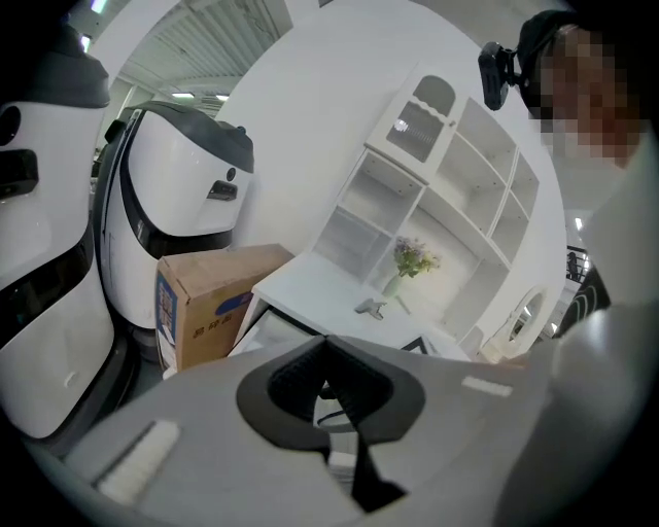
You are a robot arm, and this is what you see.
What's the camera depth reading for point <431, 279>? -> 32.9 in
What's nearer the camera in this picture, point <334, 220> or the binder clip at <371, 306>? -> the binder clip at <371, 306>
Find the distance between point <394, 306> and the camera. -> 26.9 in
